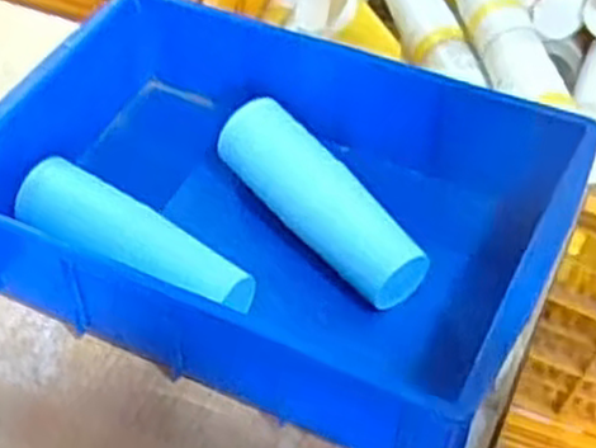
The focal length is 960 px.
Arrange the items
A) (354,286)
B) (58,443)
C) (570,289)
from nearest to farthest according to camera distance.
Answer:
(58,443) → (354,286) → (570,289)

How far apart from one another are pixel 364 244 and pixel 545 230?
0.484 ft

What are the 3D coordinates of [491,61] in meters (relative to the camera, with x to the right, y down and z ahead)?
(0.195, -0.164, 0.995)

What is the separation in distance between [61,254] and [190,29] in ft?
0.810

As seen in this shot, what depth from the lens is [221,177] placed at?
2.617 ft

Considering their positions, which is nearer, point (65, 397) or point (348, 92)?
point (65, 397)

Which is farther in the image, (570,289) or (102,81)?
(570,289)

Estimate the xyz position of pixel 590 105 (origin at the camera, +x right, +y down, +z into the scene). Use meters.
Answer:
(0.288, -0.116, 0.974)

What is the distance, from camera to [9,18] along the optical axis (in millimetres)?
944

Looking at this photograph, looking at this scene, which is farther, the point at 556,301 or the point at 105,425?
the point at 556,301

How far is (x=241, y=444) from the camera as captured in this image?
0.639m

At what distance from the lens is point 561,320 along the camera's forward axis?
980mm

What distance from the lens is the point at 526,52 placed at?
97.5 cm

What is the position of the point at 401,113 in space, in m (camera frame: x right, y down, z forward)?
(0.080, -0.086, 0.762)

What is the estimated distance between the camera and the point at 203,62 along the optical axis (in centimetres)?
80.4

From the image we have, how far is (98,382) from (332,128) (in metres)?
0.289

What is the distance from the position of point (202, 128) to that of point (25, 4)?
26.5cm

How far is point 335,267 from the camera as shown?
712 millimetres

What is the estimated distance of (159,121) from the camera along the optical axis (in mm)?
815

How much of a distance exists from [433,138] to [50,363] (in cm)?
33.8

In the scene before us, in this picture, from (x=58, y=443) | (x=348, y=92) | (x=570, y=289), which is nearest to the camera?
(x=58, y=443)

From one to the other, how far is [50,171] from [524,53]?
502mm

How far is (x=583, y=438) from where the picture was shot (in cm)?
108.8
